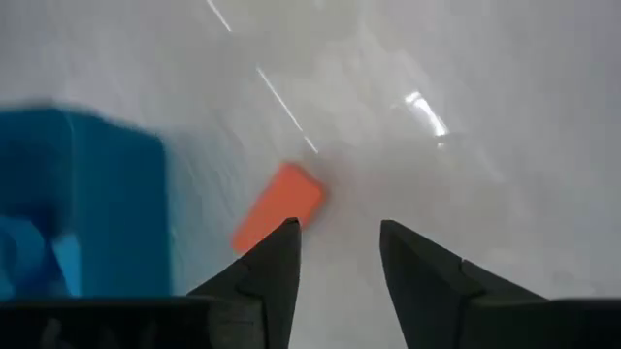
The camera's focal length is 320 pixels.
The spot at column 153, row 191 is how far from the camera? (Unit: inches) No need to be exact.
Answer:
8 inches
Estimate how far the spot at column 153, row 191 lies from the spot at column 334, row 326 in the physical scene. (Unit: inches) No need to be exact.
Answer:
6 inches
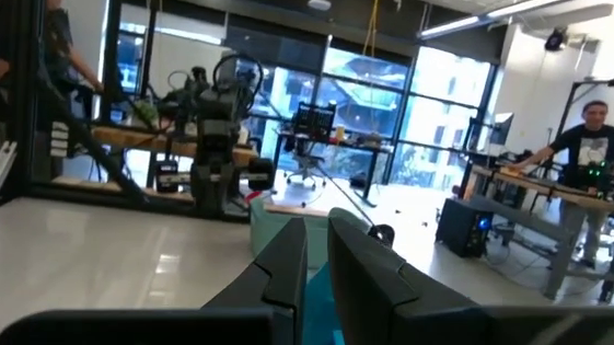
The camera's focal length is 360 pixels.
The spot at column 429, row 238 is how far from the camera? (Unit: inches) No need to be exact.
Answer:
148 inches
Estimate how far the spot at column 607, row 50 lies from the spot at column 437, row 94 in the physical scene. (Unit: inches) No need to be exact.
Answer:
69 inches
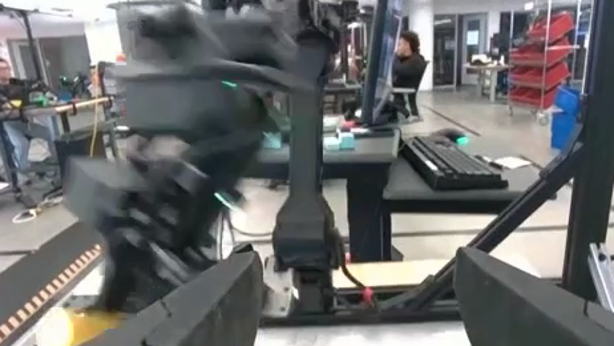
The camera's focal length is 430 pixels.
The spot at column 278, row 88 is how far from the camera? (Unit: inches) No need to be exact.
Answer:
13 inches
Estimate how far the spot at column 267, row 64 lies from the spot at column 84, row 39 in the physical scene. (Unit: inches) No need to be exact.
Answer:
201 inches
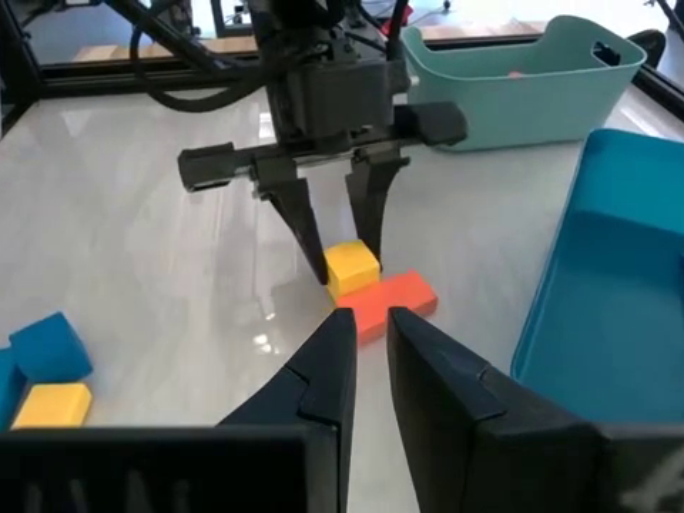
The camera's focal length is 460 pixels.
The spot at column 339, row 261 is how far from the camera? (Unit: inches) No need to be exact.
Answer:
12 inches
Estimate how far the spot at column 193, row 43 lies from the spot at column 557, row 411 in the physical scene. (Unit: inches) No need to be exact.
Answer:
23 inches
